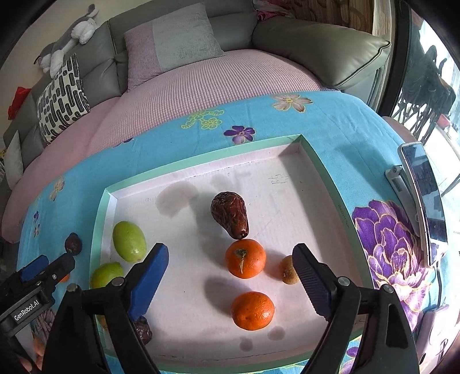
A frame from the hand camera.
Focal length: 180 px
To slide the large green fruit at (x=128, y=238) away from the wrinkled dark date at (x=227, y=205), which way should I push it, right or left, from the camera's view?

left

If the arm swaps the places of the large green fruit at (x=128, y=238) and the wrinkled dark date at (x=227, y=205), which way does the large green fruit at (x=128, y=238) travel in the image, right or left?

right

